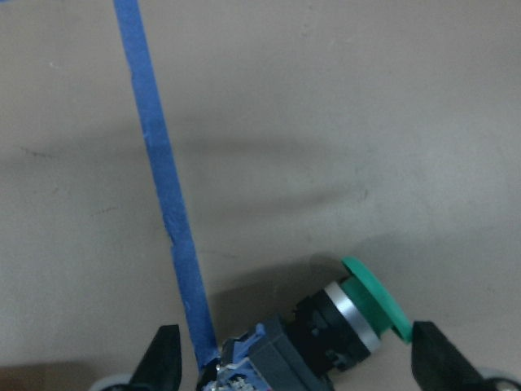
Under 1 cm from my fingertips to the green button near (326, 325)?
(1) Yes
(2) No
(2) No
